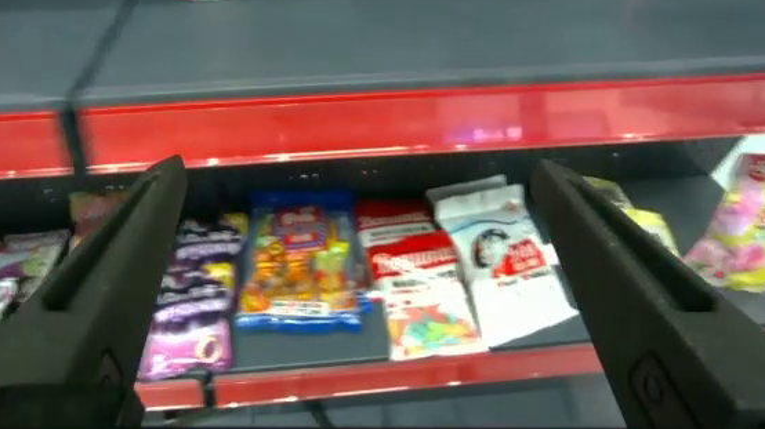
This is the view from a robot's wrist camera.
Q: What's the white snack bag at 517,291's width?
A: 4.8 inches
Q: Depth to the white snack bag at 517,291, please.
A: 24.4 inches
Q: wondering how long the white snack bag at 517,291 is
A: 8.4 inches
